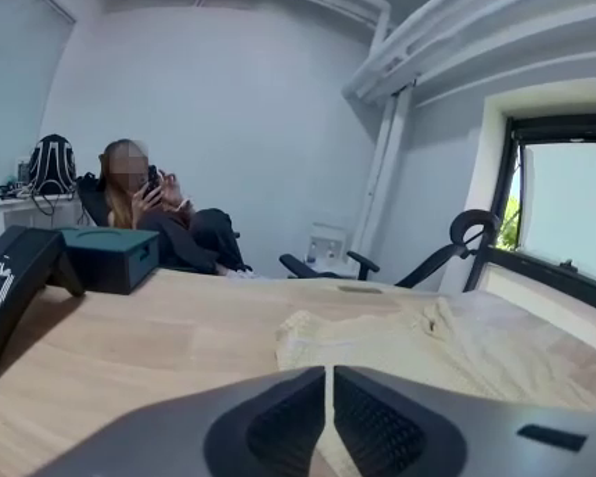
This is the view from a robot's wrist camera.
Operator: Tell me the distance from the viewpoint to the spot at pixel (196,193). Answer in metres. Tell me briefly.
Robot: Somewhere near 1.63 meters.
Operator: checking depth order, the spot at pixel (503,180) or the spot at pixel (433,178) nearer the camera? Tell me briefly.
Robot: The spot at pixel (503,180), by the look of it.
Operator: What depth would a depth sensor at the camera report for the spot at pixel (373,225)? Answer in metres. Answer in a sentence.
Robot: I'd estimate 1.54 meters.
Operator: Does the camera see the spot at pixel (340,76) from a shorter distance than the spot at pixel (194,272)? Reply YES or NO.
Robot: NO
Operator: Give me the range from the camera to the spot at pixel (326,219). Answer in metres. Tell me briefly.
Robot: Depth: 1.87 meters.
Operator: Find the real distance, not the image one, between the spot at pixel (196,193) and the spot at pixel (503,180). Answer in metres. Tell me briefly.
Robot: Looks like 2.14 meters.
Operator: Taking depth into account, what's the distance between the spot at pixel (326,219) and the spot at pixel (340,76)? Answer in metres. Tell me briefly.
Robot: Approximately 1.34 meters.
